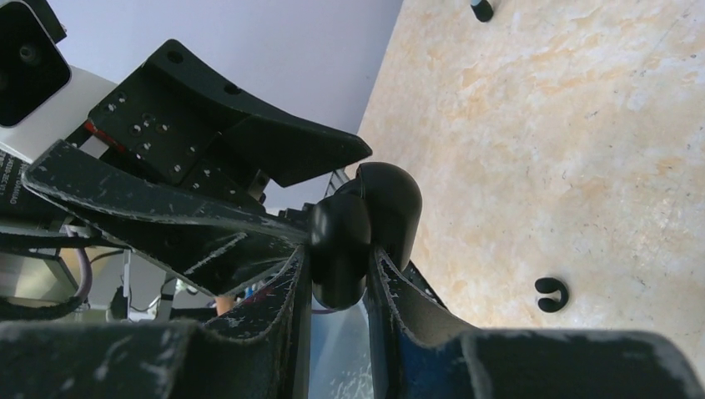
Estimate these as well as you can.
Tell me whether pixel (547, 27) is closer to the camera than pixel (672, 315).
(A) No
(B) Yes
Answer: (A) No
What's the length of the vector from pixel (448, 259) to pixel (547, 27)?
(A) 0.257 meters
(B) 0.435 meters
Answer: (A) 0.257 meters
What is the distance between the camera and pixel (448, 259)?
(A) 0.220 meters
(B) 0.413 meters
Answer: (B) 0.413 meters
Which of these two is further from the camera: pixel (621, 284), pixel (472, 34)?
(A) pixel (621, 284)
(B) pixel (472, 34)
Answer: (B) pixel (472, 34)
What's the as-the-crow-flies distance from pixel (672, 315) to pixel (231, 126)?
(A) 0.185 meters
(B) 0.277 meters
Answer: (B) 0.277 meters
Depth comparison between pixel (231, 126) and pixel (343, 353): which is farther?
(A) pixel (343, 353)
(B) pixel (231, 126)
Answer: (A) pixel (343, 353)
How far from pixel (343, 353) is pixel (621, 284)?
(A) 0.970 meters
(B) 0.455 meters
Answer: (B) 0.455 meters
